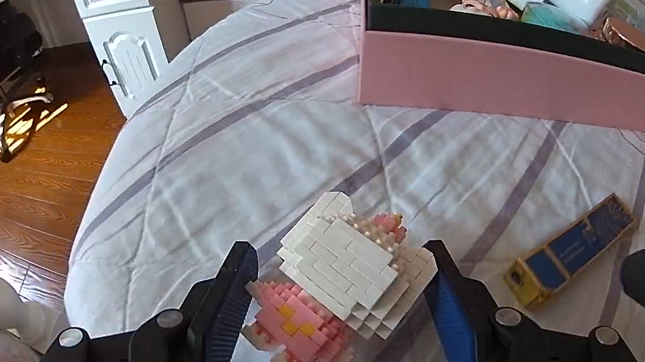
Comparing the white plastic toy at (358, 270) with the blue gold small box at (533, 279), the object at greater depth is the blue gold small box.
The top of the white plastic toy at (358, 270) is 3.9cm above the bed.
